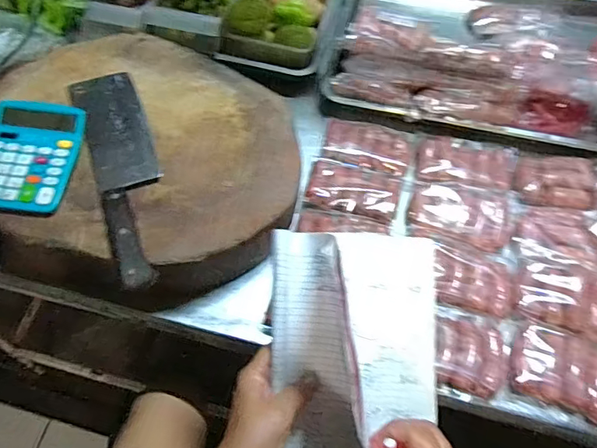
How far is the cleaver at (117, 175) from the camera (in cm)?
61.9
